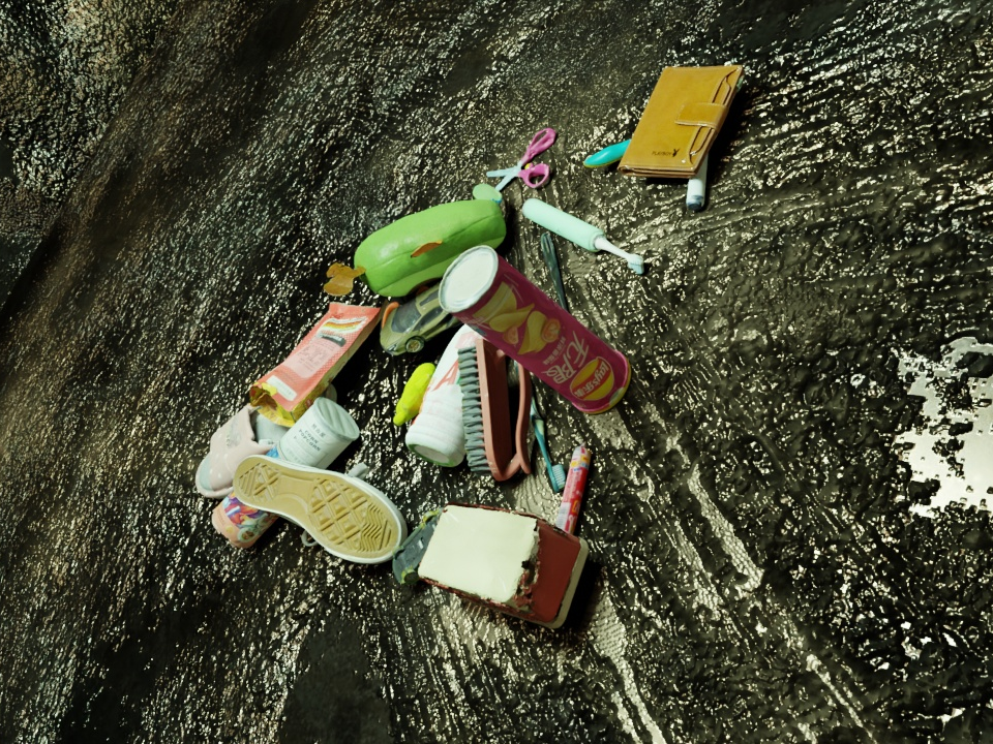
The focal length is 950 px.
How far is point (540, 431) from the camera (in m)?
0.98
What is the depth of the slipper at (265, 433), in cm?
131.7
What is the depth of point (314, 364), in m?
1.23
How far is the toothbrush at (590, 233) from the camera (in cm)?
107.0
